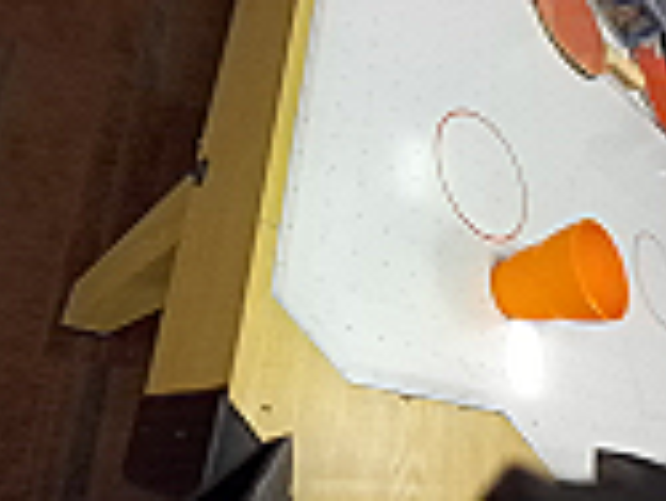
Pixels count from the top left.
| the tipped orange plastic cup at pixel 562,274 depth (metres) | 0.332 |
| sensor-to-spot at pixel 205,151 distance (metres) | 0.398 |
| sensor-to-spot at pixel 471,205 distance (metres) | 0.407 |
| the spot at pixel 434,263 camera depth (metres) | 0.360 |
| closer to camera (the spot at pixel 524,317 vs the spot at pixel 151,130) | spot at pixel 524,317 |
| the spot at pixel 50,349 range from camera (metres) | 0.886 |
